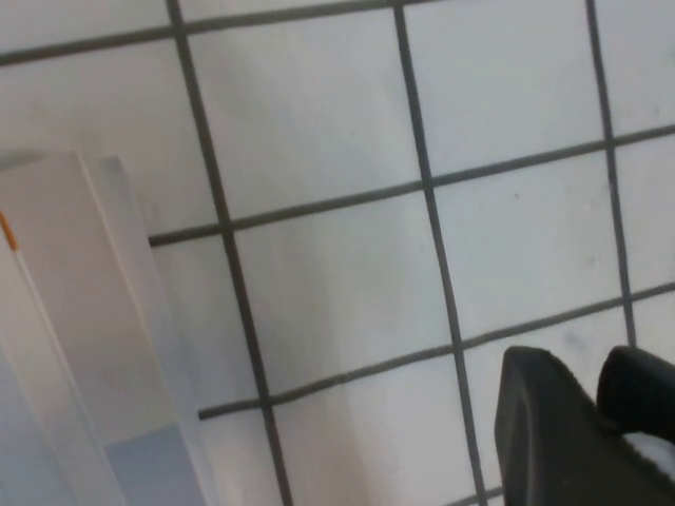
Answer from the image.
[request] Please tell me the depth of point 37,74 as seen from the camera. In centimeters, please.
[reply] 12.5 centimetres
[request] Please tell me the depth of point 63,49 as seen from the camera. In centimeters, please.
[reply] 12.6 centimetres
[request] Please tell me the depth of point 548,100 as seen from the camera. In centimeters, please.
[reply] 15.3 centimetres
[request] Please tell me the depth of point 314,414 as seen from the camera. In centimeters, please.
[reply] 14.7 centimetres
